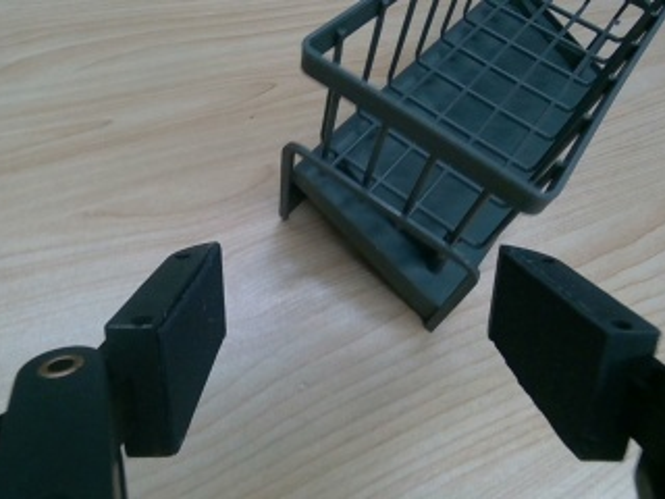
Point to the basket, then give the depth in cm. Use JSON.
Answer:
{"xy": [458, 156], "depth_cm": 13.7}

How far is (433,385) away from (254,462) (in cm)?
8.5

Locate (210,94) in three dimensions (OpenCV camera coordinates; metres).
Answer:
(-0.074, -0.094, 0.270)

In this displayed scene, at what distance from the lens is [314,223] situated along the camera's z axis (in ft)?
0.78

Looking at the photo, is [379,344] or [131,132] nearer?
[379,344]

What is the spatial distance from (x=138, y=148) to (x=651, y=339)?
0.24m

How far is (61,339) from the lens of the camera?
0.19 meters

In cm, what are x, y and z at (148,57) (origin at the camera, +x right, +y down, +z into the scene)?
(-11.5, -12.0, 27.7)

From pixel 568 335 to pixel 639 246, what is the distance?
0.23m

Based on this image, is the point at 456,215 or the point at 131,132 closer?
the point at 456,215

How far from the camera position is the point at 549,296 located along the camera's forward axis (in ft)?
0.26

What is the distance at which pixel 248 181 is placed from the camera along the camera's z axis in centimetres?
24.3

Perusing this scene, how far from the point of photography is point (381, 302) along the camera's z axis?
22.2 centimetres

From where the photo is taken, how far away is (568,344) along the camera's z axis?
0.08 metres

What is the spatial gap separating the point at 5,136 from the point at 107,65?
0.07 m

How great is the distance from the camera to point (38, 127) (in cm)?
23.9

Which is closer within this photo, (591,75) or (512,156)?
(512,156)

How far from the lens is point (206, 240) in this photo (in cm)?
22.3
